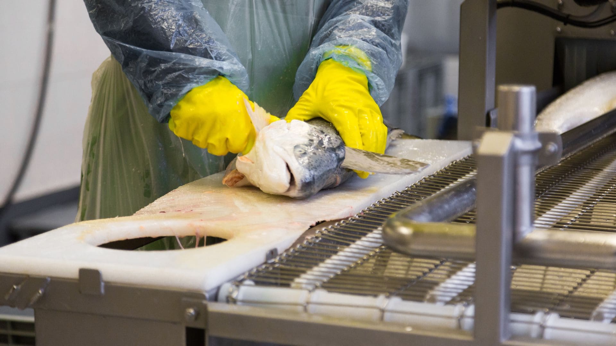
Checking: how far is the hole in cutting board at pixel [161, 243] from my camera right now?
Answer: I'd estimate 146.1 centimeters.
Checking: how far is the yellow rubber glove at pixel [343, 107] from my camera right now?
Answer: I'd estimate 142.3 centimeters.
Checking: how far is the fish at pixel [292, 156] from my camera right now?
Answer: I'd estimate 129.9 centimeters.
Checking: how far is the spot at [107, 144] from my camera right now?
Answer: I'd estimate 157.5 centimeters.
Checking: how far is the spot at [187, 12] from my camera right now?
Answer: I'd estimate 138.4 centimeters.
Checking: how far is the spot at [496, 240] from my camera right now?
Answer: I'd estimate 87.9 centimeters.
